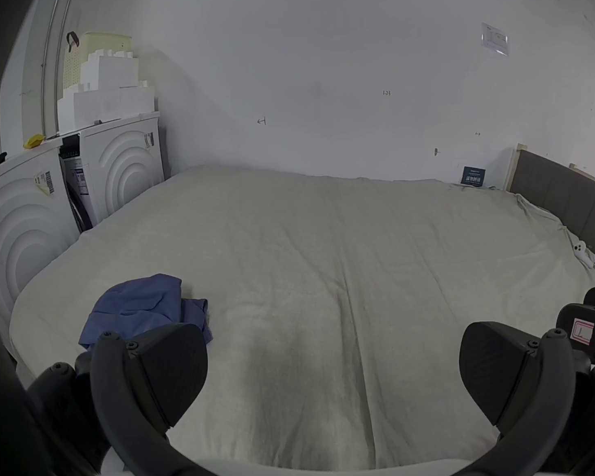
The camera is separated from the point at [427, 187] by one hundred three centimetres.
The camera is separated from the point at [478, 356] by six centimetres.
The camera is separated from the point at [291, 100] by one hundred four centimetres.
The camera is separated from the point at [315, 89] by one hundred centimetres.
